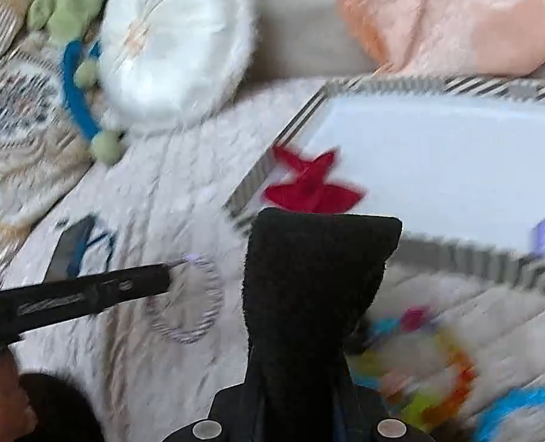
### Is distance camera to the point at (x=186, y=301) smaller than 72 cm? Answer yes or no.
Yes

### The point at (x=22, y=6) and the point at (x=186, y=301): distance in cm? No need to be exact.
86

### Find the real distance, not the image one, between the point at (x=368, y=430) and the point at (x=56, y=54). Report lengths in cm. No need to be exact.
94

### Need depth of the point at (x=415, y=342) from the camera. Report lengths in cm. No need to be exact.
21

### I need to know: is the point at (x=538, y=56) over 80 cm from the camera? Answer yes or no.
No

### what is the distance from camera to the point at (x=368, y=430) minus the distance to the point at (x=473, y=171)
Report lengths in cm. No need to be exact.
-22

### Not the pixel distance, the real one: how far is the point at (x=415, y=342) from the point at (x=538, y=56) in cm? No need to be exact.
38

